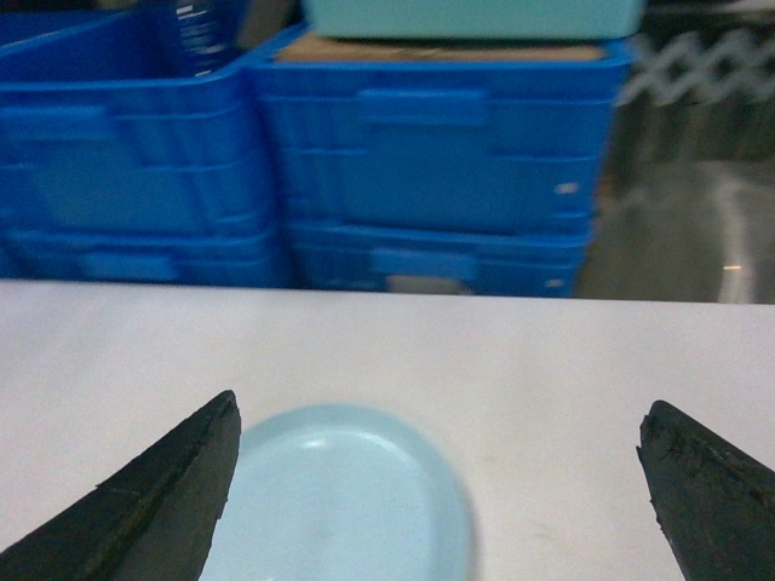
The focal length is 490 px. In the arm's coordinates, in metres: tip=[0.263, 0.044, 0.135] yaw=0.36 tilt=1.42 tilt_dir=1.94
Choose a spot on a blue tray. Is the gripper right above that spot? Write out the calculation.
Blue tray: pixel (339, 498)
Going straight down, the gripper lands: below the picture
Gap right in the picture ≈ -0.067 m
Gap up in the picture ≈ 0.105 m
Picture right, in the arm's axes = (cos(yaw), sin(yaw)) = (cos(0.36), sin(0.36)) = (0.936, 0.352)
Picture up, in the arm's axes = (-sin(yaw), cos(yaw)) = (-0.352, 0.936)
Move = gap right × picture right + gap up × picture up = -0.067 × (0.936, 0.352) + 0.105 × (-0.352, 0.936) = (-0.100, 0.075) m
New position = tip + move = (0.263, 0.044) + (-0.100, 0.075) = (0.163, 0.119) m
Length of the move = √((-0.100)² + 0.075²) = 0.125 m
Lined up (within 0.02 m)? 0.125 ≥ 0.02, so no
